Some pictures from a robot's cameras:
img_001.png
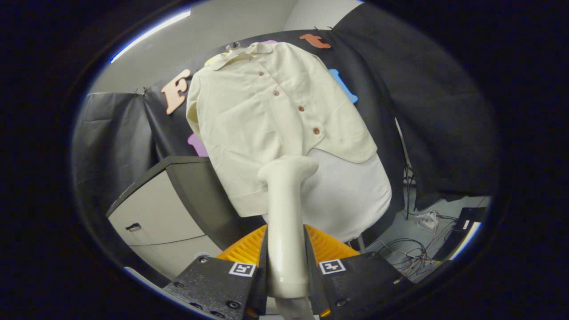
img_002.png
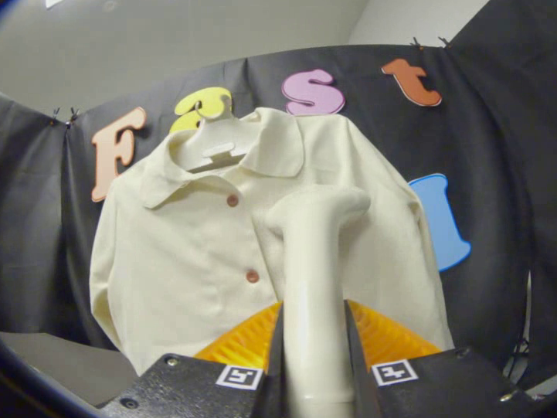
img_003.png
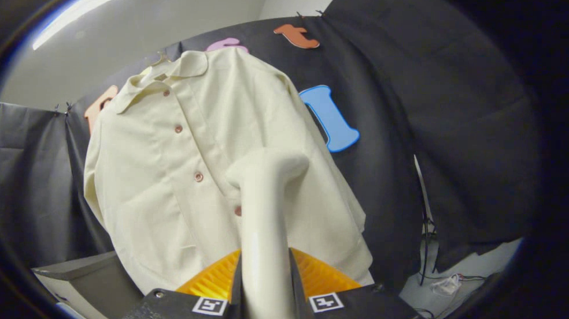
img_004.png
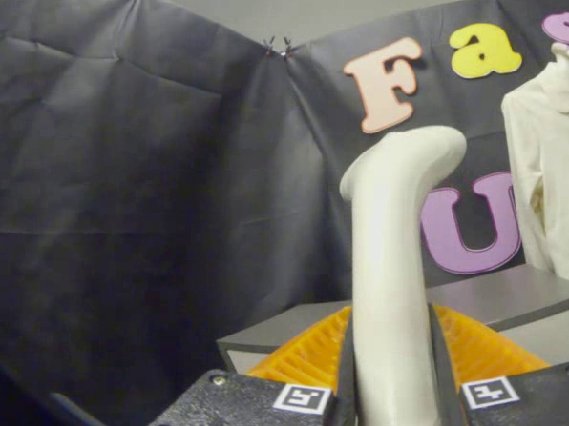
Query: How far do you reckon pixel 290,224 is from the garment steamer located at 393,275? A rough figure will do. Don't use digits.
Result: Six hundred sixty-eight millimetres.
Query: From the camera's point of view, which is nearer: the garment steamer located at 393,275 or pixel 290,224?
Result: The garment steamer located at 393,275.
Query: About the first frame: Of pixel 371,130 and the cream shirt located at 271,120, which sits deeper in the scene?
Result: Pixel 371,130.
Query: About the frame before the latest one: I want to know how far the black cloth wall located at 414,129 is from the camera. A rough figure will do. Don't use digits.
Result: Six hundred ninety-eight millimetres.
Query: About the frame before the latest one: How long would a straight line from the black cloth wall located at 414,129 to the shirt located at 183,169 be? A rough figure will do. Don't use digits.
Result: Eight hundred eighty-two millimetres.
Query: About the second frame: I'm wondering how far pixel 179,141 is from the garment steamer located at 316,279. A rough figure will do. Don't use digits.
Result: Three hundred fourteen millimetres.
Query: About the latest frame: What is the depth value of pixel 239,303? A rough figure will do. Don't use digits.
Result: Six hundred sixty-two millimetres.
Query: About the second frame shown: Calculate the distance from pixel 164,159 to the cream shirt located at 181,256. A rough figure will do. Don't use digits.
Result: One hundred forty-four millimetres.
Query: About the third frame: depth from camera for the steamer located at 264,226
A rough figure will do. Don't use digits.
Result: One hundred twenty-seven millimetres.
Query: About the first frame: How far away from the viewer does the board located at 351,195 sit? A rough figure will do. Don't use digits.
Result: Three hundred twenty-nine millimetres.
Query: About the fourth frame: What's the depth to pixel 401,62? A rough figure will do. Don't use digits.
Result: Eight hundred thirty-three millimetres.
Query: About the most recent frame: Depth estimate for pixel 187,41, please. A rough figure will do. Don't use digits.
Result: Seven hundred five millimetres.
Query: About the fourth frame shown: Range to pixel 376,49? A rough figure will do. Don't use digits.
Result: Nine hundred four millimetres.
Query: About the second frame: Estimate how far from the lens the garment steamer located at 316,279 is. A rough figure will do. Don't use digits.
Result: One hundred twenty-nine millimetres.
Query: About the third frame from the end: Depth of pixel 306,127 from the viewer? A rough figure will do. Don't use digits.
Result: Three hundred forty-three millimetres.
